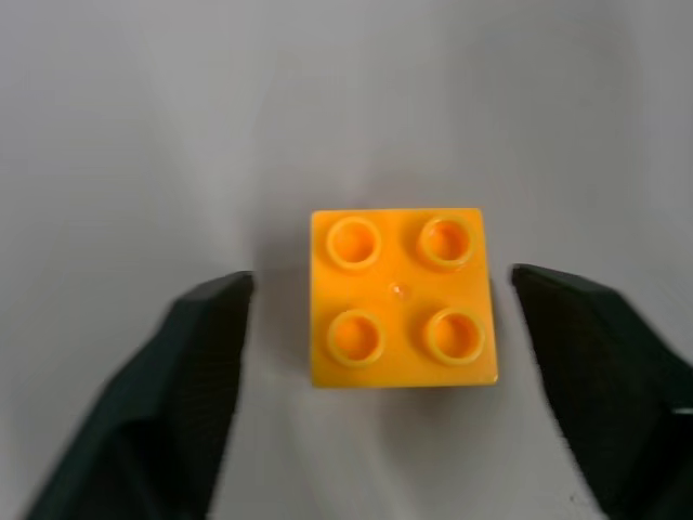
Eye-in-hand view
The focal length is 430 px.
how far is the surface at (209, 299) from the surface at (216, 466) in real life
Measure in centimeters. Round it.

~3cm

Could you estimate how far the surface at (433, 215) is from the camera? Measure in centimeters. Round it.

~9cm

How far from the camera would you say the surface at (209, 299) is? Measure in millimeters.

~84mm

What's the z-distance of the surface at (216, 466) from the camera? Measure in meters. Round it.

~0.08m

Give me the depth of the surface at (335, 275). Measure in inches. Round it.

~3in

